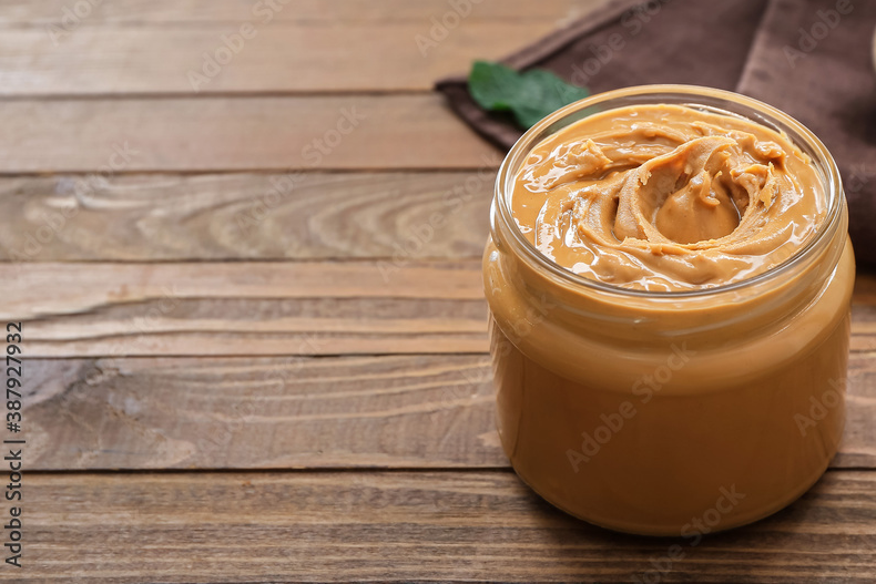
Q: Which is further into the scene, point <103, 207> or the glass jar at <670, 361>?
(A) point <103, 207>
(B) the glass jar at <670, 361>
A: (A)
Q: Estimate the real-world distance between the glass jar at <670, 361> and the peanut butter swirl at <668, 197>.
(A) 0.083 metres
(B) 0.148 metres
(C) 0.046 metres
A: (C)
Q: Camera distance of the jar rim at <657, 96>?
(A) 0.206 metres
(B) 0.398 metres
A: (B)
